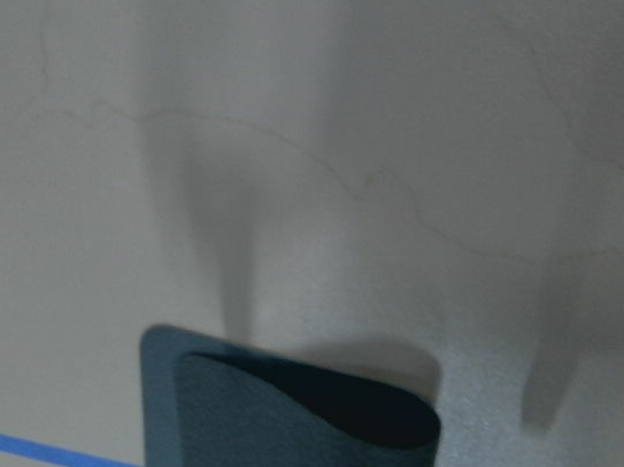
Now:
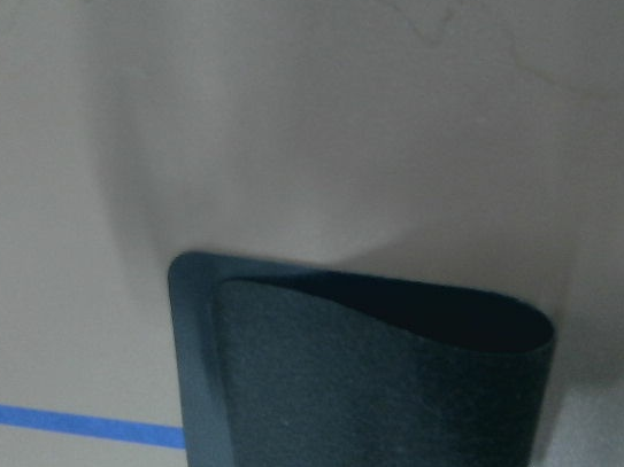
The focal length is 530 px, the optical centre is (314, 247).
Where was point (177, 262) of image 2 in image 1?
[149, 333]
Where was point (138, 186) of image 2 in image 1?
[121, 271]
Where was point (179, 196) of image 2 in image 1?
[154, 283]
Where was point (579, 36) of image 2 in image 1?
[467, 208]
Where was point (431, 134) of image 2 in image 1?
[355, 263]
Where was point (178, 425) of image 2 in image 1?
[141, 464]
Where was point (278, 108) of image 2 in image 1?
[237, 228]
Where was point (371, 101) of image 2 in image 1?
[310, 233]
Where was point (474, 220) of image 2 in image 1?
[387, 331]
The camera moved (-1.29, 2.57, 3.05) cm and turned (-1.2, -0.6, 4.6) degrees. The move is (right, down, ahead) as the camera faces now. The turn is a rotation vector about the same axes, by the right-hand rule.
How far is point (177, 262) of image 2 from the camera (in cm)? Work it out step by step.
Match in image 1: (149, 333)
Lens distortion: small
With the camera's turn undone = (149, 333) rotated by (1.2, 0.6, -4.6) degrees = (163, 334)
Parallax in y = 334 - 262 = 72 px
Pixels from centre = 334 - 247 = 87 px
Depth = (focal length * move down - pixels from centre * move ahead) / parallax = (530 * 2.57 - 87 * 3.05) / 72 = (1362.1 - 265.35) / 72 = 1096.75 / 72 = 15.2 cm
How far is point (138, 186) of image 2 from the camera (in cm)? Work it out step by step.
Match in image 1: (121, 271)
Lens distortion: small
With the camera's turn undone = (121, 271) rotated by (1.2, 0.6, -4.6) degrees = (130, 275)
Parallax in y = 275 - 186 = 89 px
Pixels from centre = 275 - 247 = 28 px
Depth = (focal length * move down - pixels from centre * move ahead) / parallax = (530 * 2.57 - 28 * 3.05) / 89 = (1362.1 - 85.4) / 89 = 1276.7 / 89 = 14.3 cm
